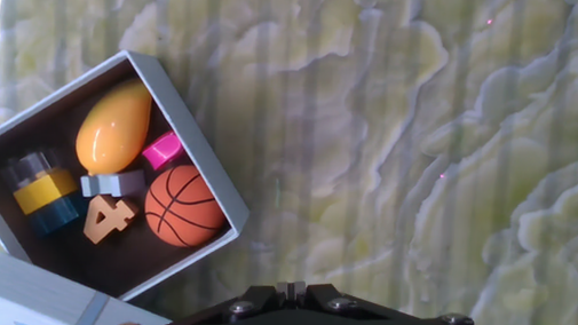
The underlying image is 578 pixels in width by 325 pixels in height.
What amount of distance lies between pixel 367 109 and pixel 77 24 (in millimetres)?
238

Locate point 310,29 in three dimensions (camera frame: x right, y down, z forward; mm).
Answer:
(17, -105, 404)

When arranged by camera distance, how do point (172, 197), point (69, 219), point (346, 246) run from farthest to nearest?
1. point (346, 246)
2. point (69, 219)
3. point (172, 197)

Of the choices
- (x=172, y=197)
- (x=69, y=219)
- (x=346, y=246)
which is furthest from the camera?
(x=346, y=246)

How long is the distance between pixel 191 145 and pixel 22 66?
0.539 feet

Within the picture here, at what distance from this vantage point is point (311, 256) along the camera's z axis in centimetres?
43.1

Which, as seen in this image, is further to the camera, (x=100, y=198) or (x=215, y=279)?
(x=215, y=279)

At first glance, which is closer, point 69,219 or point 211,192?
point 211,192

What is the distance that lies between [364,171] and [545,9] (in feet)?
0.620

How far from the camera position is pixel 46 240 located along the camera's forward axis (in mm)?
406

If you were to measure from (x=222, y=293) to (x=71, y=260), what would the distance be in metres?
0.125

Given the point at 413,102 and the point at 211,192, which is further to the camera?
the point at 413,102

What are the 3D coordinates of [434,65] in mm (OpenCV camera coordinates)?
(115, -77, 406)

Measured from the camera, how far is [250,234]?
430 mm

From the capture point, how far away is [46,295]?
34.4 centimetres

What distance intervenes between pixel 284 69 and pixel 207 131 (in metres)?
0.079

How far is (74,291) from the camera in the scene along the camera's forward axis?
0.351m

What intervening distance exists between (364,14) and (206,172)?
174 millimetres

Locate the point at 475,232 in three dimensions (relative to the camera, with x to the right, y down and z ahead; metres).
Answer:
(0.154, 0.058, 0.426)

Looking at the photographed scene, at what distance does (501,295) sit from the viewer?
433 mm

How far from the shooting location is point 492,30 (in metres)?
0.402

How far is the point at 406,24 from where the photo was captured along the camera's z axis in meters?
0.402

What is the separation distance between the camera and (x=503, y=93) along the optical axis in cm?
40.9
